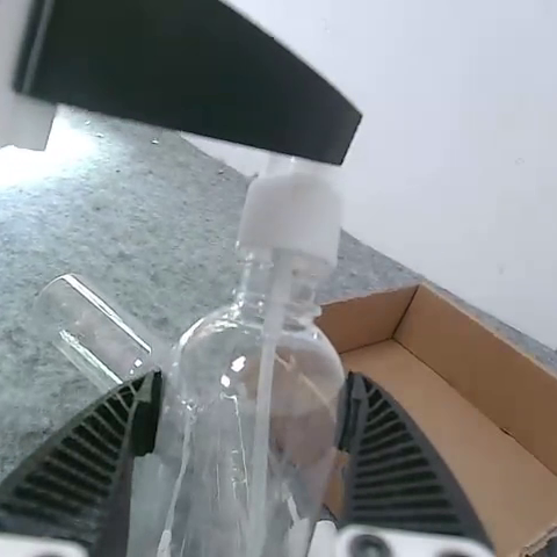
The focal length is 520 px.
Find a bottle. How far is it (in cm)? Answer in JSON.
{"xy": [247, 428], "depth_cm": 12.1}
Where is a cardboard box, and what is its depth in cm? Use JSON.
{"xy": [505, 422], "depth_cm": 33.7}
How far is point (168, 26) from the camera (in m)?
0.072
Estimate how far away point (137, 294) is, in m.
0.382
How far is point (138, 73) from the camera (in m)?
0.073
